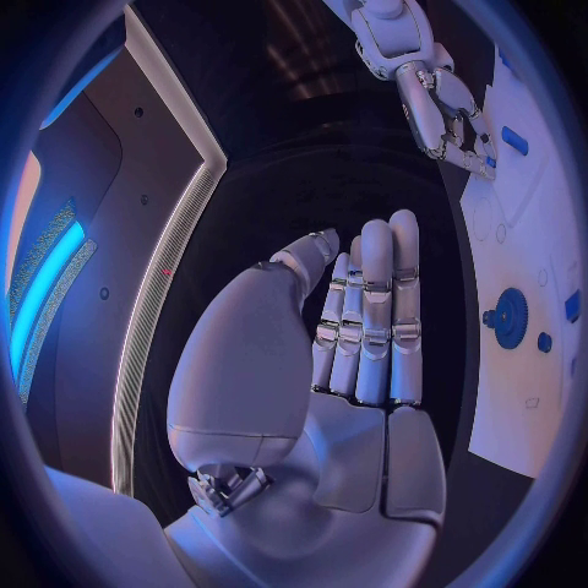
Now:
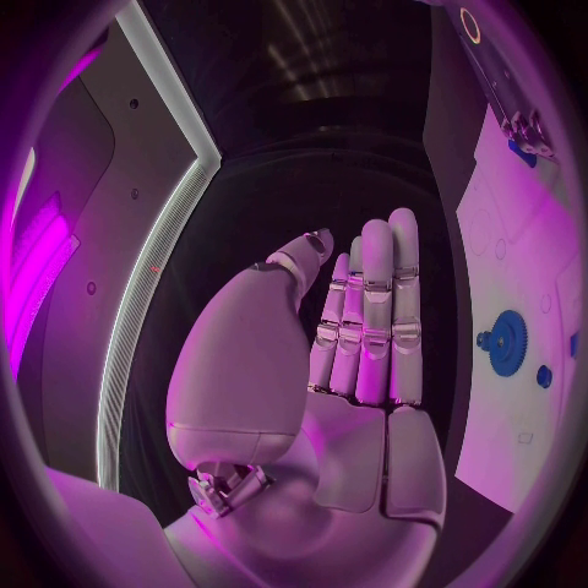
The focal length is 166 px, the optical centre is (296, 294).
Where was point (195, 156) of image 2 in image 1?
[201, 159]
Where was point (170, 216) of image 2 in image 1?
[180, 219]
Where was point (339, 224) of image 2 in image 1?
[346, 221]
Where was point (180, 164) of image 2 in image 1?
[187, 169]
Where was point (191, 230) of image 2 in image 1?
[201, 233]
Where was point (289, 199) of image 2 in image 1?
[298, 196]
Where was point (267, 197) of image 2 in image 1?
[276, 196]
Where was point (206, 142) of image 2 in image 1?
[211, 145]
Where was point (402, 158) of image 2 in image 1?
[406, 151]
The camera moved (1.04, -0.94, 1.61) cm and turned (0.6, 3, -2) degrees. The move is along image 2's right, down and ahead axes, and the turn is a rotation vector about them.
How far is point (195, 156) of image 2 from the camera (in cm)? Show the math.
In image 1: (201, 159)
Lens distortion: too large to triangulate
Depth by eye ~ 106.5 cm
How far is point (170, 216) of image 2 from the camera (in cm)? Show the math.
In image 1: (180, 219)
Lens distortion: too large to triangulate
Depth by eye ~ 92.2 cm
